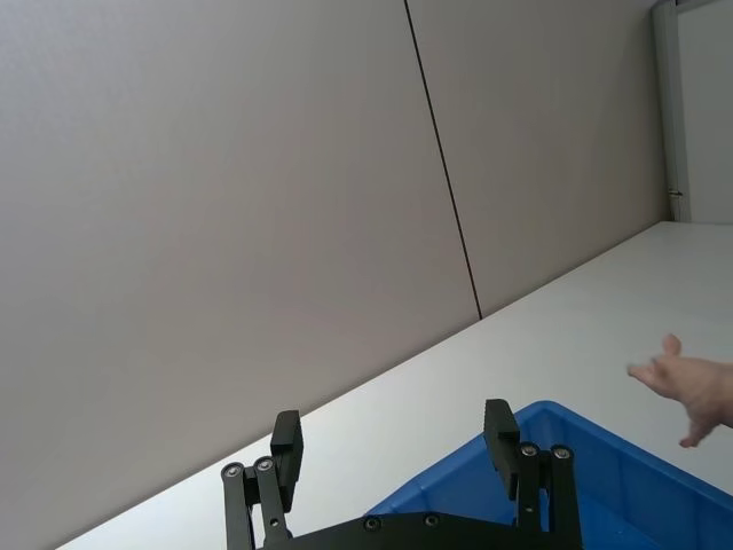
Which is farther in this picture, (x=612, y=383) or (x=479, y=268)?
(x=479, y=268)

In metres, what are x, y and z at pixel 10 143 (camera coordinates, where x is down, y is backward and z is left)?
(-0.108, -0.386, 0.309)

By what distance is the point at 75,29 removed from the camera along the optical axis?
39.7 centimetres

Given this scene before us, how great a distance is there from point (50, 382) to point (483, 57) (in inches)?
24.04

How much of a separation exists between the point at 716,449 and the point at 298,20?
55.1 cm

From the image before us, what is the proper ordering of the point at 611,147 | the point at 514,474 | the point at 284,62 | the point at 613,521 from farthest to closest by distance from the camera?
the point at 611,147 > the point at 284,62 > the point at 613,521 > the point at 514,474

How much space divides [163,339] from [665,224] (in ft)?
2.617

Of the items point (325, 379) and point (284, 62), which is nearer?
point (284, 62)

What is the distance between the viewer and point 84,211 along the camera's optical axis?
417 mm

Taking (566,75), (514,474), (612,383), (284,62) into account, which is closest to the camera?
(514,474)

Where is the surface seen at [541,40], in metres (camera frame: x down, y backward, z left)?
(-0.313, -0.616, -0.237)

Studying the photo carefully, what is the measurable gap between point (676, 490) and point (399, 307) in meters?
0.365

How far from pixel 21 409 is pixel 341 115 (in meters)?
0.433

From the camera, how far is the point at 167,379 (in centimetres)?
46.6

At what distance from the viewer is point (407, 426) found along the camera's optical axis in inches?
18.40

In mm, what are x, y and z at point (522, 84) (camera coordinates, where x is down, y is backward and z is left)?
(-252, -616, -212)

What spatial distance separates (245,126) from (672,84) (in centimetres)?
63.5

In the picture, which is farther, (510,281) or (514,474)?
(510,281)

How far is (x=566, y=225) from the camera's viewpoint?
0.695 meters

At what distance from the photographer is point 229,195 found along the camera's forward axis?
47.4 cm

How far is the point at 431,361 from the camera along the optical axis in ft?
1.871

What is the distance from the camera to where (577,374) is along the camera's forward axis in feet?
1.556

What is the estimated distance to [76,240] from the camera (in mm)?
416
